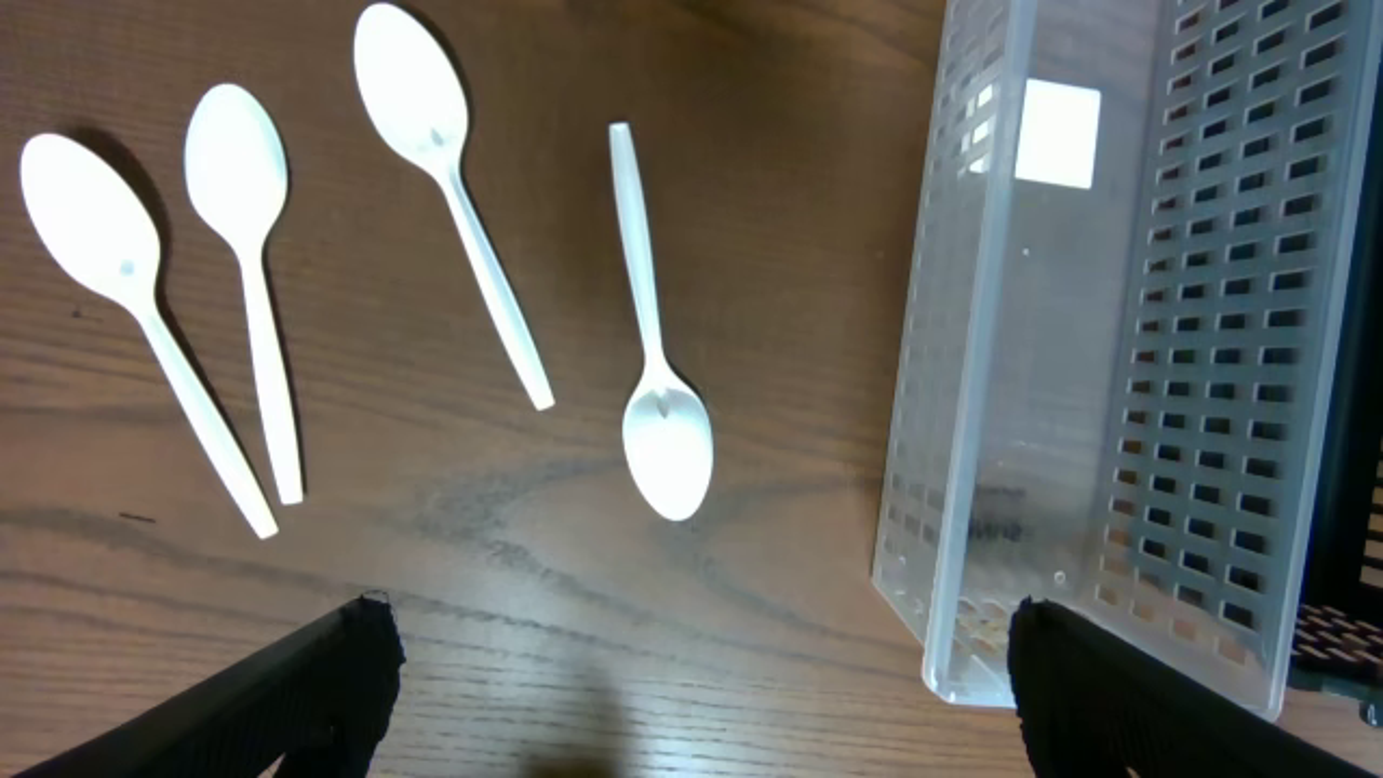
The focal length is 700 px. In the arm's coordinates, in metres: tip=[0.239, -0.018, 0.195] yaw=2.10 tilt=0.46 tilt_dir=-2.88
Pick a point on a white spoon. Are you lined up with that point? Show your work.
White spoon: pixel (670, 452)
Where the gripper would land: (630, 462)
Offset right in the picture ≈ 0.016 m
Offset up in the picture ≈ 0.004 m
Picture right, in the arm's axes = (cos(yaw), sin(yaw)) = (cos(2.10), sin(2.10)) = (-0.505, 0.863)
Picture up, in the arm's axes = (-sin(yaw), cos(yaw)) = (-0.863, -0.505)
Move = offset right × picture right + offset up × picture up = 0.016 × (-0.505, 0.863) + 0.004 × (-0.863, -0.505) = (-0.012, 0.012) m
Goal = tip + move = (0.239, -0.018) + (-0.012, 0.012) = (0.227, -0.006) m
Distance to move = √((-0.012)² + 0.012²) = 0.017 m
Lined up (within 0.02 m)? 0.017 < 0.02, so yes
